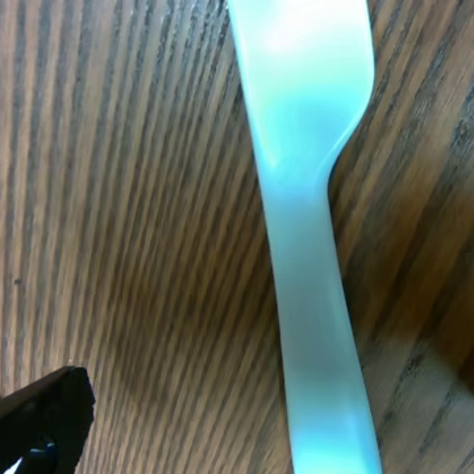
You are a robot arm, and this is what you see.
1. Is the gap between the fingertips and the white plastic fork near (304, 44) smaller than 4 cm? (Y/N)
N.
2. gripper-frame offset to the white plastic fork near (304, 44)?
0.3 cm right; 7.1 cm up; 0.8 cm forward.
